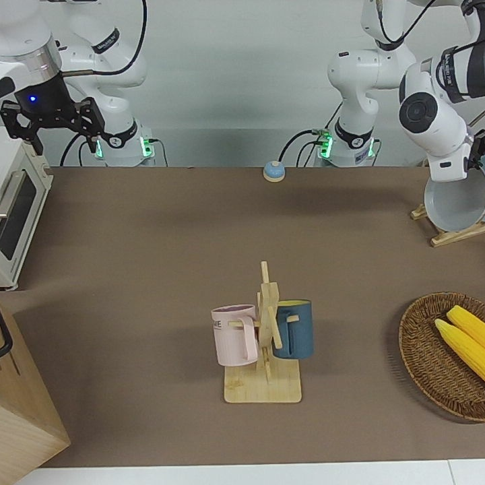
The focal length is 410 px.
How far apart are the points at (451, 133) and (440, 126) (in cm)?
4.0
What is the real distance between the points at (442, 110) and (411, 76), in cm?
10.9
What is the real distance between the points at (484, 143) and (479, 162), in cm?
5.7
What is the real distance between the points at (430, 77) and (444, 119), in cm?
9.3
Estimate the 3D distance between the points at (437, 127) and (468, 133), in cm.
12.0
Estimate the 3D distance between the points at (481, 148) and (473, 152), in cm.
9.6
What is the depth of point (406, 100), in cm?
76.0
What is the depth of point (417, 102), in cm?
74.4
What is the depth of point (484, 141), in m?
0.913
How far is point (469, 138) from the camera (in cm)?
82.0
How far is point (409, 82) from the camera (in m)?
0.796
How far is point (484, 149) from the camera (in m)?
0.933
